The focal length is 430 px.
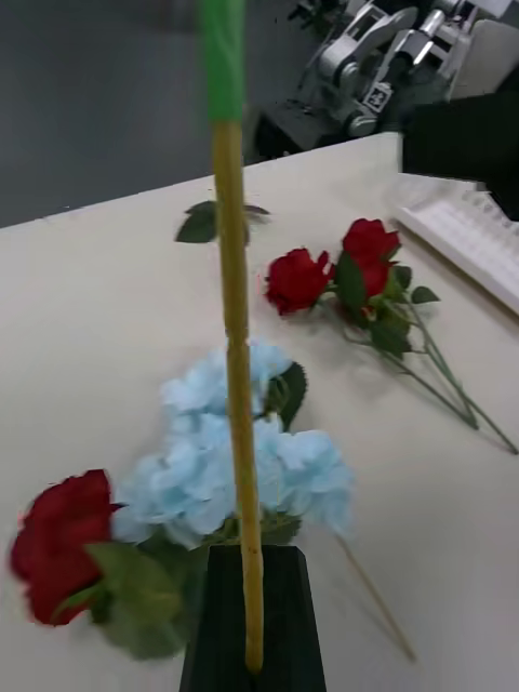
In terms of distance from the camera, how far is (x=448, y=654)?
1.114 ft

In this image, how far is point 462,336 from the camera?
0.610 meters

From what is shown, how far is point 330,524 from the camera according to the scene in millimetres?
294

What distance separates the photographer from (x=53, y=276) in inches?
17.46

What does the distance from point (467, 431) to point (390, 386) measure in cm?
10.5

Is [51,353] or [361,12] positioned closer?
[51,353]

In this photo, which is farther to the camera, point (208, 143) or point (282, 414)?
point (208, 143)

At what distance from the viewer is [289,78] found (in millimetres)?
3060

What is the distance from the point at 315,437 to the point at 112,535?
0.488 feet

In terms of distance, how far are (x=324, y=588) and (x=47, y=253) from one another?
1.403 feet

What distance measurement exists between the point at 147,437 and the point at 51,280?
0.660ft

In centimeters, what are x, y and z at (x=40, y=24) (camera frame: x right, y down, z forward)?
(-125.1, -186.5, 242.6)

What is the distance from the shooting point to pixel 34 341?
391mm

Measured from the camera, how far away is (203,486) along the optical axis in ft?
0.821

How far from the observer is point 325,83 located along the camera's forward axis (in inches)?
76.81

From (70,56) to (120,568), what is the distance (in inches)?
113.29

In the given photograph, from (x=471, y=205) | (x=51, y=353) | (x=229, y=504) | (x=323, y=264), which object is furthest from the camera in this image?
(x=471, y=205)

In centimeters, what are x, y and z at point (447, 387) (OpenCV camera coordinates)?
(24.0, 5.2, 53.4)

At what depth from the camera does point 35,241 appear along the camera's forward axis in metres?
0.464

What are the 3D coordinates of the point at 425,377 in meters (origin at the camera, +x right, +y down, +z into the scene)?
(0.212, 0.040, 0.532)

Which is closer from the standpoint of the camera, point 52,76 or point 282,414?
point 282,414

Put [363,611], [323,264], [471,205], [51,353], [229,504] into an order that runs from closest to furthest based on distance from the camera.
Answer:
[229,504]
[363,611]
[51,353]
[323,264]
[471,205]

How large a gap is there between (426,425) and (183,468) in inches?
12.90
